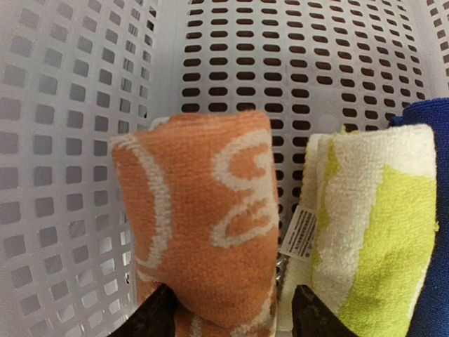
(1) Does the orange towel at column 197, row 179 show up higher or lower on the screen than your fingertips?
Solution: higher
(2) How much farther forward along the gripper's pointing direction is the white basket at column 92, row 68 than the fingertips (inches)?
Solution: around 1.3 in
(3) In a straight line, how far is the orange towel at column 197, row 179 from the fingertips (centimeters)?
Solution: around 5.8 cm
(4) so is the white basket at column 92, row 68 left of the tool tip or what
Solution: yes
